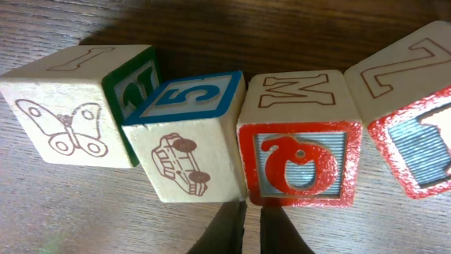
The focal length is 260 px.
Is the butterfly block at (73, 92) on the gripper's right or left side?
Left, no doubt.

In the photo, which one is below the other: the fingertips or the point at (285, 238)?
In the photo, the point at (285, 238) is below the fingertips.

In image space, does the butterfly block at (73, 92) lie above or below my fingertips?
The butterfly block at (73, 92) appears above the fingertips in the shot.

